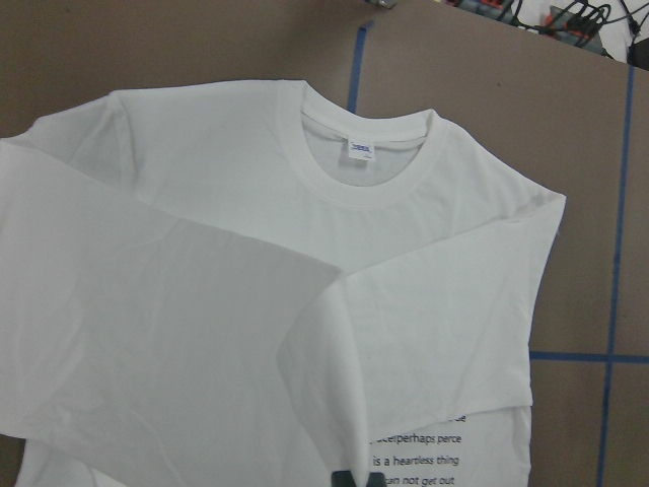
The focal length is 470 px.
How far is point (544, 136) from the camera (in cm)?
58.8
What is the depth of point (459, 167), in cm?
54.3
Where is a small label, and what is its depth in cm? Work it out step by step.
Location: (361, 151)
Opposite edges: (348, 148), (373, 152)
Apparent size = sqrt((373 - 348)^2 + (152 - 148)^2) = 25 px
Real size ≈ 2.8 cm
Depth = focal length * real size / apparent size = 470 * 2.8 / 25 = 52.6 cm
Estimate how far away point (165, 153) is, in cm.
43.3
